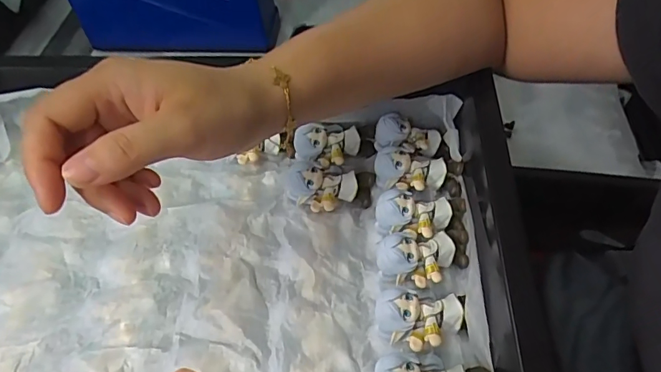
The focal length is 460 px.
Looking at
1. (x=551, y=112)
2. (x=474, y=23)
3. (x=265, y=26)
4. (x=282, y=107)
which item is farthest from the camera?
(x=551, y=112)

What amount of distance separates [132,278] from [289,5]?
1.177 ft

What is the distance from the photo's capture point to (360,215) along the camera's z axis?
0.35 metres

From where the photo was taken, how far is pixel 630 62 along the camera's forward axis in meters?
0.27

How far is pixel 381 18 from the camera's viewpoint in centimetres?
29.2

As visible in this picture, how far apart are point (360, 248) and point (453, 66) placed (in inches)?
5.57

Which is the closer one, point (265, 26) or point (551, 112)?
point (265, 26)

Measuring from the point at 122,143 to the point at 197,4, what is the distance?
31.3 centimetres

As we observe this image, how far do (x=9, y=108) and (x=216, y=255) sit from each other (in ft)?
0.73

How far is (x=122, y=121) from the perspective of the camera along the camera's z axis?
20.7 cm

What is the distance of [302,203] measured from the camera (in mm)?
344

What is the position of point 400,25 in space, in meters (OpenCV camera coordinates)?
(0.045, -0.102, 0.297)

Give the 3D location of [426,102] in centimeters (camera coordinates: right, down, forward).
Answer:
(7.5, -6.5, 36.2)

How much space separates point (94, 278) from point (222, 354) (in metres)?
0.11

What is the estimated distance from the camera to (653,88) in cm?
27.7

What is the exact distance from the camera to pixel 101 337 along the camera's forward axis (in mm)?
299

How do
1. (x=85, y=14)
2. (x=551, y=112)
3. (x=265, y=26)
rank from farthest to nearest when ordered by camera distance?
(x=551, y=112) → (x=265, y=26) → (x=85, y=14)

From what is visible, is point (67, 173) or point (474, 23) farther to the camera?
point (474, 23)

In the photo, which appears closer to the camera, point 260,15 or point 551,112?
point 260,15

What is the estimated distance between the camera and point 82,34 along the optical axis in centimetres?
48.8

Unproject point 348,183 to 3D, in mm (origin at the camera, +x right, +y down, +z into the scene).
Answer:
(13, -2, 340)

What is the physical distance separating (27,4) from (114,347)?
403mm

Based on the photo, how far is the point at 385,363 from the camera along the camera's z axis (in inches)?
9.96
